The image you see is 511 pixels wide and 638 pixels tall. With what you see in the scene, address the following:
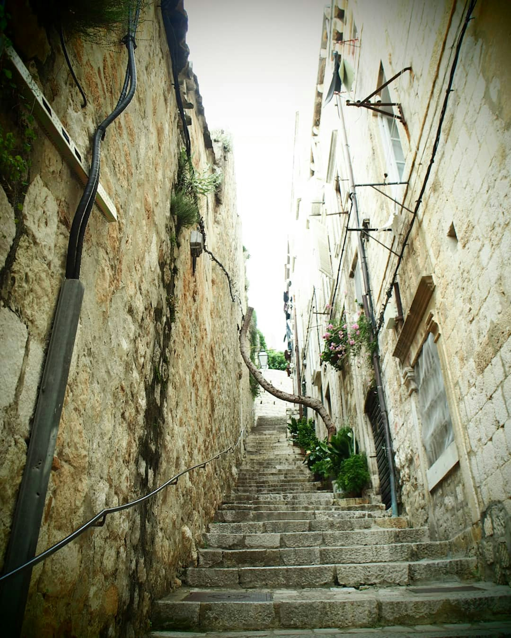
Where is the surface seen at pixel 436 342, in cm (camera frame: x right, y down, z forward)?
(186, 25, 451)

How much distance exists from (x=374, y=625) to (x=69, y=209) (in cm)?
314

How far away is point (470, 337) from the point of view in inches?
143

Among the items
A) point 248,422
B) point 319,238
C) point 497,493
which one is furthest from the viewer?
point 248,422

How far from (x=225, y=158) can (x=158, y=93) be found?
19.2ft

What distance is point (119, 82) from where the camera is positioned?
9.76 ft

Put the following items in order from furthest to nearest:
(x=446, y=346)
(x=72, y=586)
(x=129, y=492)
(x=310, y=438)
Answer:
(x=310, y=438) > (x=446, y=346) > (x=129, y=492) > (x=72, y=586)

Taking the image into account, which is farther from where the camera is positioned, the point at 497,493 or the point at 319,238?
the point at 319,238

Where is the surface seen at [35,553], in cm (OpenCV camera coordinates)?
(-82, 87, 163)

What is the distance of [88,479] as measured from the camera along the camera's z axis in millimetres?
2174

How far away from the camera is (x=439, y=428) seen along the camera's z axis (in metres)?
4.54

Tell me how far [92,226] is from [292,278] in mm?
21820

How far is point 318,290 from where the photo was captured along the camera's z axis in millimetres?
13859

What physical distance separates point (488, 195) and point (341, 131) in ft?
22.3

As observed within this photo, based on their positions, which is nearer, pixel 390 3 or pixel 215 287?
pixel 390 3

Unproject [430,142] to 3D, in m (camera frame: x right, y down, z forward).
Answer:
(1.77, -1.78, 4.43)

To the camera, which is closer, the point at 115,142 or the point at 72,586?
the point at 72,586

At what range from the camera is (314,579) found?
12.1 feet

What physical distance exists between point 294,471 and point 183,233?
19.2 feet

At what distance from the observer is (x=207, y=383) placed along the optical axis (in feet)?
20.0

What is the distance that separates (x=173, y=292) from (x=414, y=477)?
143 inches

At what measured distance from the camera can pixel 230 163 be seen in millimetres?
11539

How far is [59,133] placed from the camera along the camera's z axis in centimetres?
191
